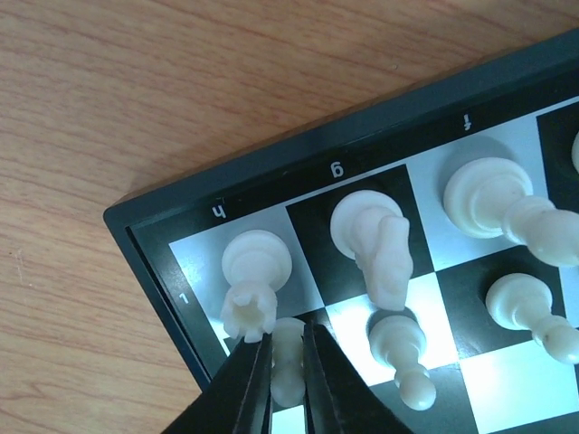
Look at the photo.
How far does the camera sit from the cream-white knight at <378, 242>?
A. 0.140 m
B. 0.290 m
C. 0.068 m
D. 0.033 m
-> C.
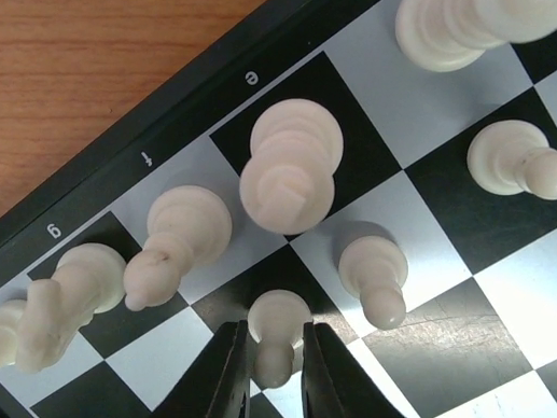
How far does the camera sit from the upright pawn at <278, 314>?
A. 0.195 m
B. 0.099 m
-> B.
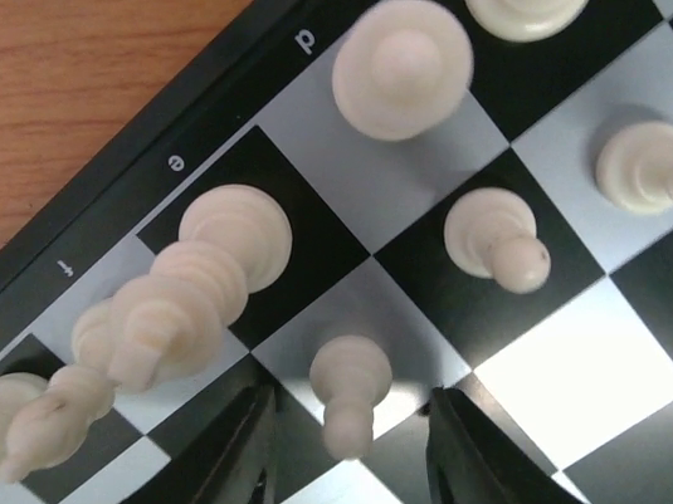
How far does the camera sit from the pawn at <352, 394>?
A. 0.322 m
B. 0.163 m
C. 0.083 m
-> C.
